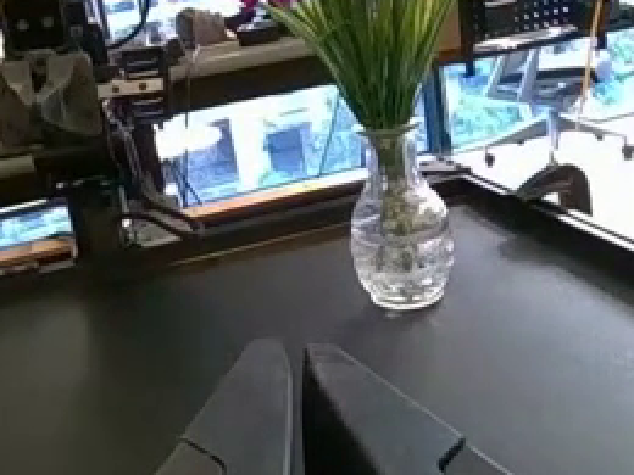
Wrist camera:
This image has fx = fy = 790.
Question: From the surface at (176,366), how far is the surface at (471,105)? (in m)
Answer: Approx. 3.315 meters.

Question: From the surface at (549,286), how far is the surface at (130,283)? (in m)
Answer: Approx. 0.366 meters.

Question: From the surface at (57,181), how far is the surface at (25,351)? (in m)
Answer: Approx. 0.178 meters.

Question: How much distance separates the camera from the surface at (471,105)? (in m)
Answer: Approx. 3.699 meters.

